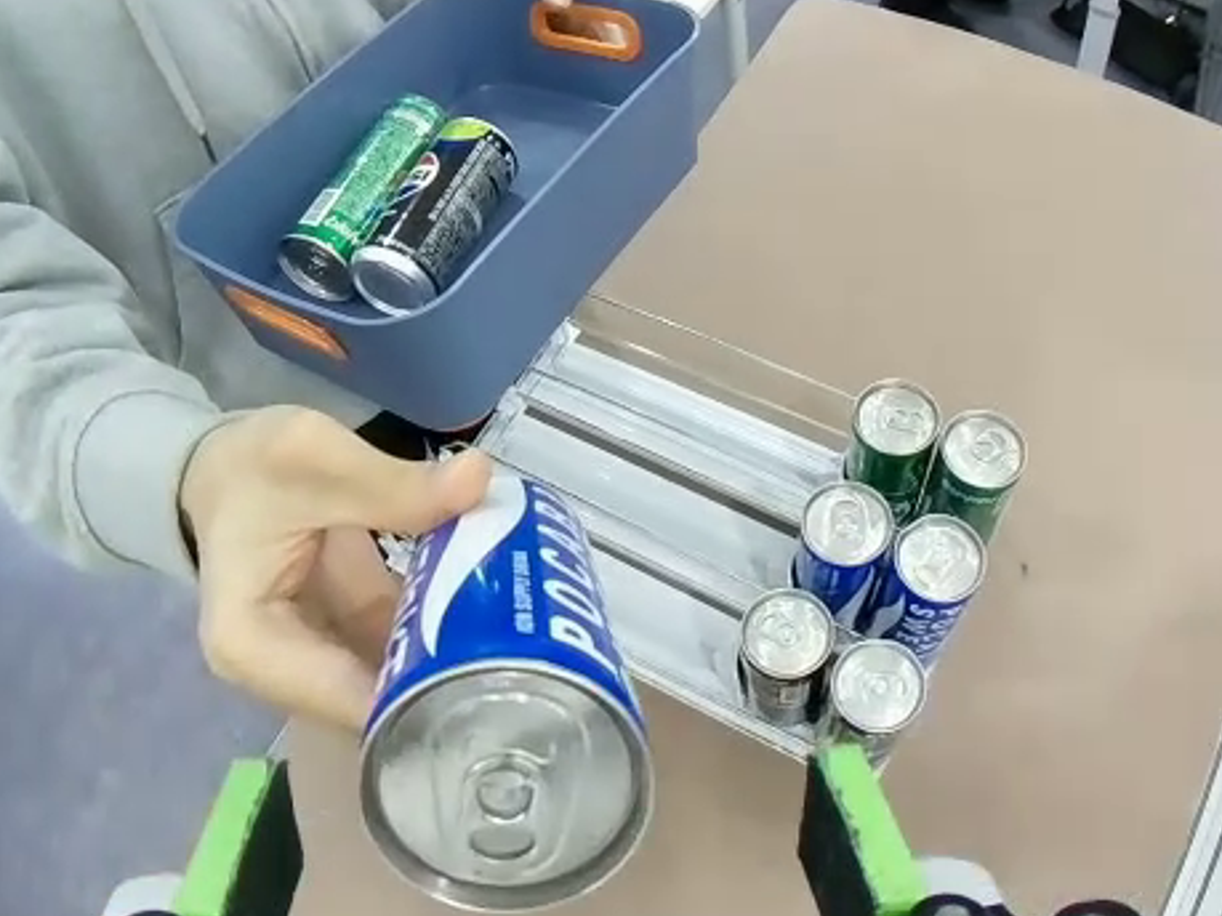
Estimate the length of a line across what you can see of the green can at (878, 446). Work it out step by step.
True size ≈ 4.9 cm
Opposite edges: (849, 440), (930, 458)
Size in the image = √((930 - 849)² + (458 - 440)²) = 83 px
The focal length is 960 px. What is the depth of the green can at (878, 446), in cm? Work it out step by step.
Depth = focal length × true size / size in the image = 960 × 4.9 / 83 = 56.7 cm
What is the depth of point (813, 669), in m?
0.49
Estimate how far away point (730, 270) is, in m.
0.79
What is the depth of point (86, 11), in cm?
45.2
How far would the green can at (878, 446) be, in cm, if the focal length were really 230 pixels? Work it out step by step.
Depth = focal length × true size / size in the image = 230 × 4.9 / 83 = 13.6 cm
